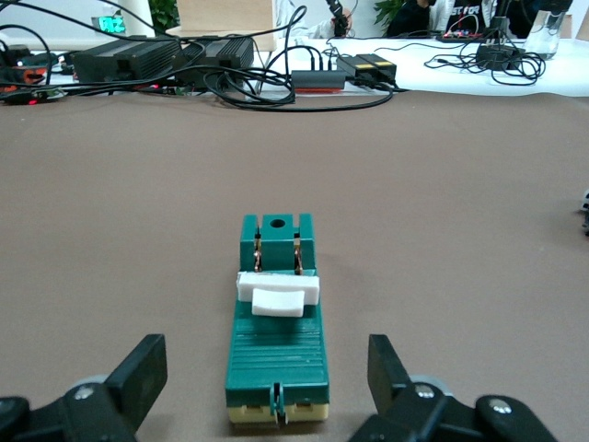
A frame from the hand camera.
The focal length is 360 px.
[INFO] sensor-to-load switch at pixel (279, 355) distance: 15.6 cm
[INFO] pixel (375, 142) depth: 42.7 cm
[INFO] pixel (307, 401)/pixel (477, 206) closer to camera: pixel (307, 401)
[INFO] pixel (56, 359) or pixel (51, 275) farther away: pixel (51, 275)
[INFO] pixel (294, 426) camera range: 15.9 cm
